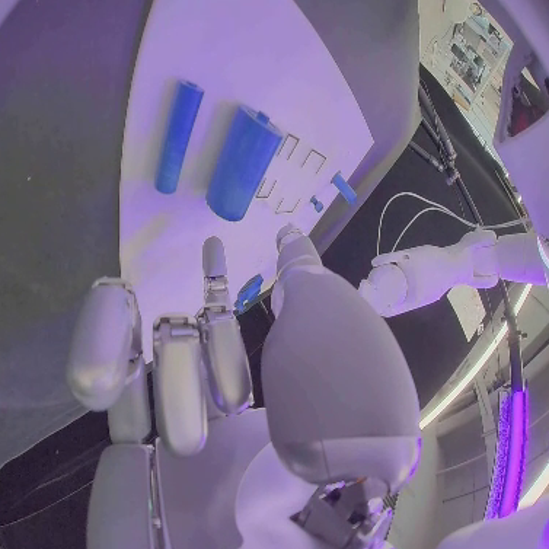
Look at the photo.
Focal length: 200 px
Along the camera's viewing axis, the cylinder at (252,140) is 10.0 cm out.
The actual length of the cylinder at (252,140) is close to 6.2 cm.
